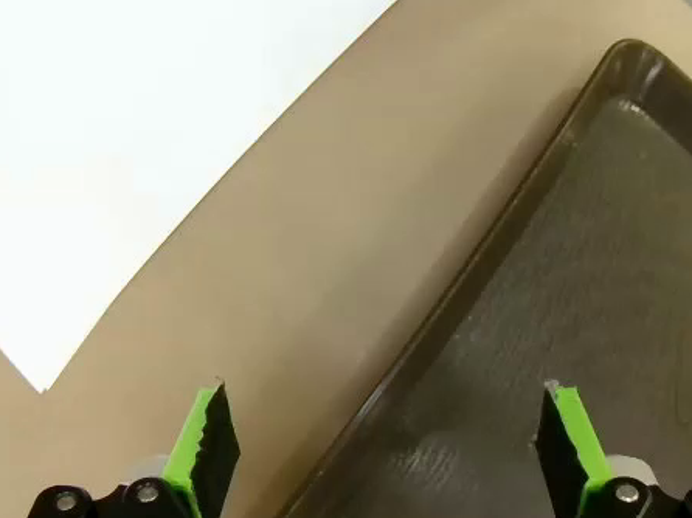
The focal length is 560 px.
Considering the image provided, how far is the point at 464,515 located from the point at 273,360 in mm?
114

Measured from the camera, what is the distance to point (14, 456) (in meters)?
0.228

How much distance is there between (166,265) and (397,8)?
0.175 m

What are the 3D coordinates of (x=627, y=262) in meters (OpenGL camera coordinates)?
(0.143, -0.003, -0.261)

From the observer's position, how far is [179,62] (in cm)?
26.0

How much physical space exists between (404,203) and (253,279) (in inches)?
3.07

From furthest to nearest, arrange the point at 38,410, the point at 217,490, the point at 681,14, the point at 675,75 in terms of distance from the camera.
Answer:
the point at 681,14
the point at 675,75
the point at 38,410
the point at 217,490

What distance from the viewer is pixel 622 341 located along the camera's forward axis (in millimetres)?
254

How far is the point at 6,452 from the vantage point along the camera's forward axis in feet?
0.748

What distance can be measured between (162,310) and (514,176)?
0.591 feet

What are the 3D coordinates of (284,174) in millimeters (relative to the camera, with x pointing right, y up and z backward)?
(-29, 39, -257)

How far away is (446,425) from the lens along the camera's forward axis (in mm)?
243

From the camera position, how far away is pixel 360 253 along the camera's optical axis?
0.837 ft

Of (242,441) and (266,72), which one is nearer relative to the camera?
(242,441)

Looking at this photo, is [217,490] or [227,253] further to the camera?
[227,253]

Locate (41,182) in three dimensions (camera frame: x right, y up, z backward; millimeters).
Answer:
(-151, 36, -247)

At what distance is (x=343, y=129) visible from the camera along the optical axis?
0.263m

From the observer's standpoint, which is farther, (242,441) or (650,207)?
(650,207)

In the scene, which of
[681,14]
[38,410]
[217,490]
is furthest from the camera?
[681,14]

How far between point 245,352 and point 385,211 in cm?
9.1

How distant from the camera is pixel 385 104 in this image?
10.48 inches

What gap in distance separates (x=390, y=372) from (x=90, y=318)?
0.454ft

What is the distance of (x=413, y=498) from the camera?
23.7 cm
